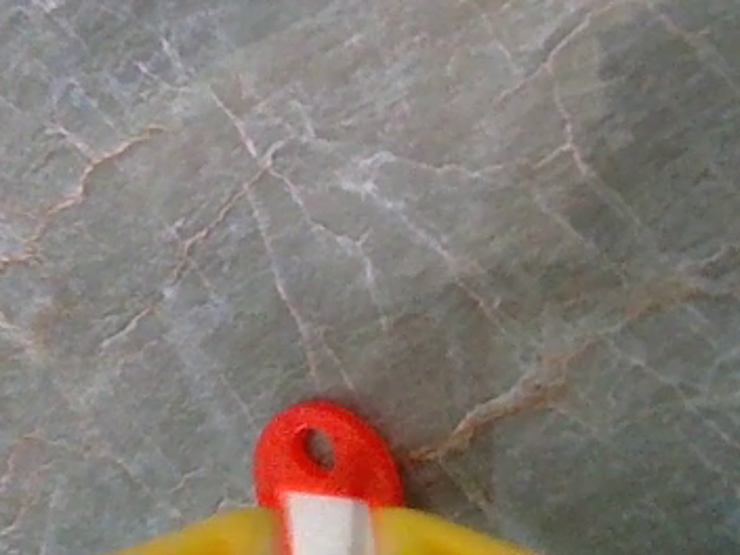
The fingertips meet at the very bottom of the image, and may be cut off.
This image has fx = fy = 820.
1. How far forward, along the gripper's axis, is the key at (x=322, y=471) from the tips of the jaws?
1.3 centimetres more.
